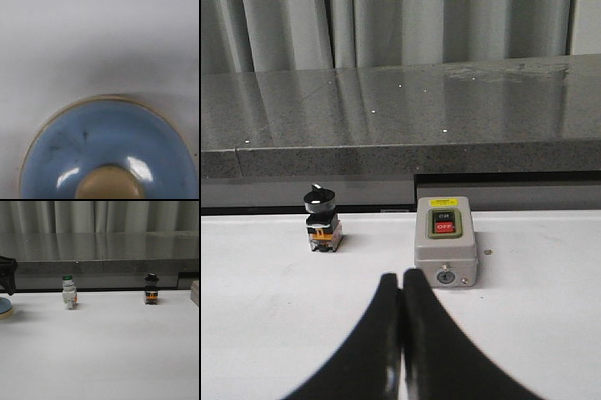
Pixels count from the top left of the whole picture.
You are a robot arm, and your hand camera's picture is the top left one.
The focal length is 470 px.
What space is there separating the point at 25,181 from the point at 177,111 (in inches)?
2.70

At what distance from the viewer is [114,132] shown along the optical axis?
14.4 cm

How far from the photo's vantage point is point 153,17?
0.187m

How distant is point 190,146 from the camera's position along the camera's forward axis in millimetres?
184

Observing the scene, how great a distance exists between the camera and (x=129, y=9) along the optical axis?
0.187 meters

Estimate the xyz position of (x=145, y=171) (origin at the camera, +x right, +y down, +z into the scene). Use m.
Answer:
(0.014, 0.022, 0.142)

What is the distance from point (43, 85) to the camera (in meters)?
0.184

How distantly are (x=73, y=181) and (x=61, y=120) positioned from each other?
2.0 cm

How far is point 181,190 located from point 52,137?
4.3 cm

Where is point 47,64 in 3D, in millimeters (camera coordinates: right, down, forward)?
(-21, -14, 185)

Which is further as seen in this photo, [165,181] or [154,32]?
[154,32]

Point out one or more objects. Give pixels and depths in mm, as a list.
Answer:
- bell [110, 189]: 137 mm

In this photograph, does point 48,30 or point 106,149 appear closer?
point 106,149

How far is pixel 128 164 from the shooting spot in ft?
0.465

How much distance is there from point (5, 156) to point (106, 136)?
0.185 ft

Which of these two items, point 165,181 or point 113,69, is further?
point 113,69

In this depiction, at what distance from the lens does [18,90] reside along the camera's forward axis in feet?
0.604

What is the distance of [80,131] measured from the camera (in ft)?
0.472
